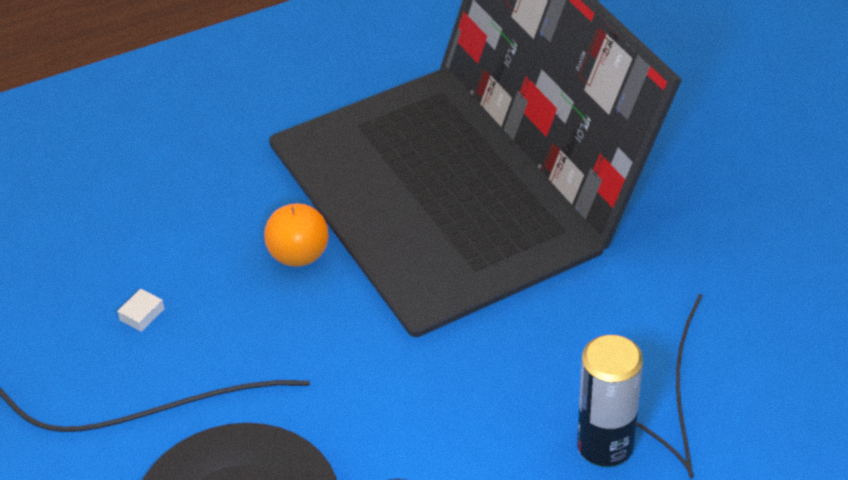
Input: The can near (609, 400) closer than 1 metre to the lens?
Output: no
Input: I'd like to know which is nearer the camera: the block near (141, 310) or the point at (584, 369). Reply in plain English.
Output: In the comparison between the block near (141, 310) and the point at (584, 369), the closer to the camera is the point at (584, 369).
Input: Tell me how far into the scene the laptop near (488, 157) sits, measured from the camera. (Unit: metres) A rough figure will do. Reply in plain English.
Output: The camera sees the laptop near (488, 157) at a depth of 1.7 metres.
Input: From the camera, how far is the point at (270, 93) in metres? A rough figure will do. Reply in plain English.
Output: The estimated depth of the point at (270, 93) from the camera is 1.8 metres.
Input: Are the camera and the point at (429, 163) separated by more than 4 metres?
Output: no
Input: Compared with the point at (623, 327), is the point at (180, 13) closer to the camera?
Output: no
